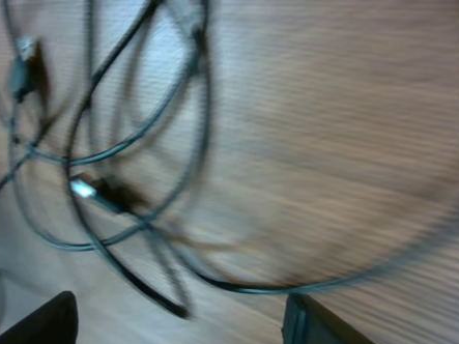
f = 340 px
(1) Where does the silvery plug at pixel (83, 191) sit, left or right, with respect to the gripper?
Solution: Left.
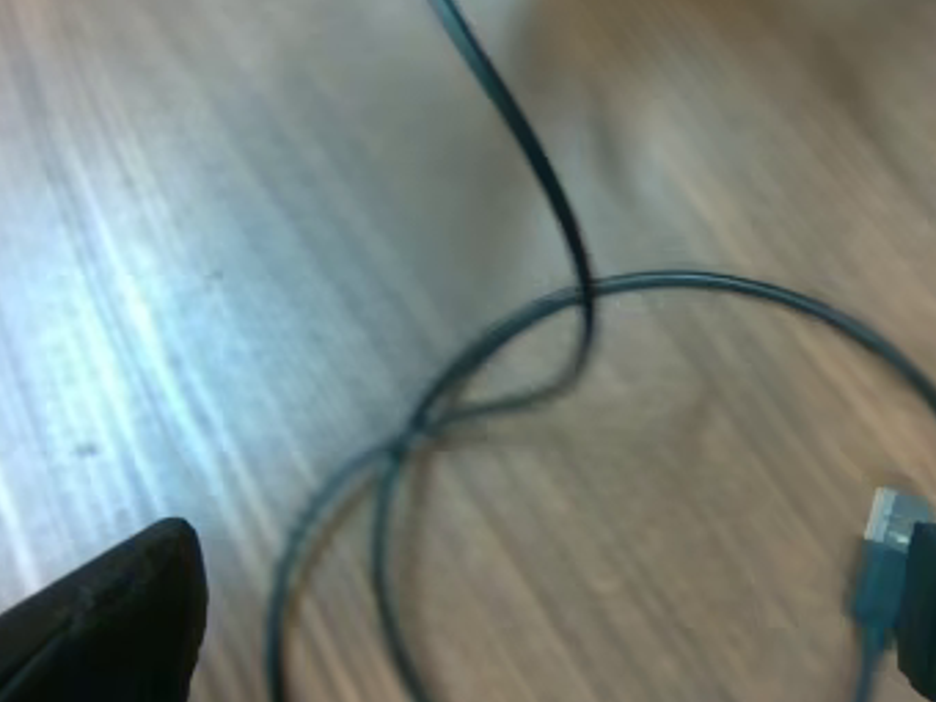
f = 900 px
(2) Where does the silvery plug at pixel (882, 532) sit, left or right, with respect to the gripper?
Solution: Right.
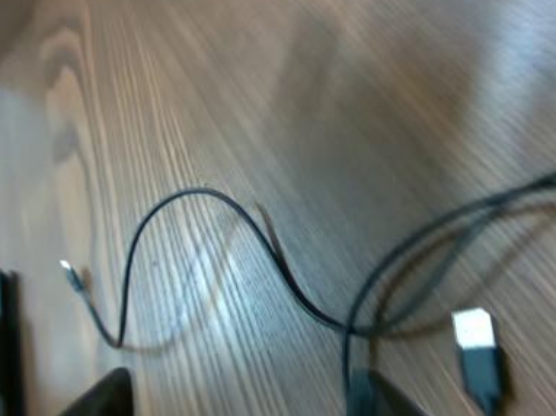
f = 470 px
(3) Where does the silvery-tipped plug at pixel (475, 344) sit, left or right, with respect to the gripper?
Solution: Right.
